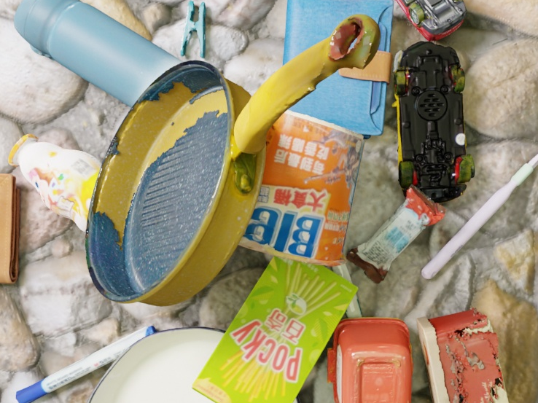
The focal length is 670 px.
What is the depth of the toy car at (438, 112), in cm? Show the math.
Opposite edges: (429, 41), (439, 203)
Actual span: about 15.6 cm
Apparent span = sqrt((439 - 429)^2 + (203 - 41)^2) = 162 px
Distance from the camera = focal length * actual span / apparent span = 670 * 15.6 / 162 = 64.5 cm
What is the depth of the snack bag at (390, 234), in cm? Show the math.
Opposite edges: (429, 199), (362, 270)
Actual span: about 9.3 cm
Apparent span = sqrt((429 - 362)^2 + (270 - 199)^2) = 98 px
Distance from the camera = focal length * actual span / apparent span = 670 * 9.3 / 98 = 63.6 cm
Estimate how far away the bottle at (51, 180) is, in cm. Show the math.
Opposite edges: (12, 147), (92, 200)
Actual span: about 8.9 cm
Apparent span = sqrt((92 - 12)^2 + (200 - 147)^2) = 96 px
Distance from the camera = focal length * actual span / apparent span = 670 * 8.9 / 96 = 62.1 cm
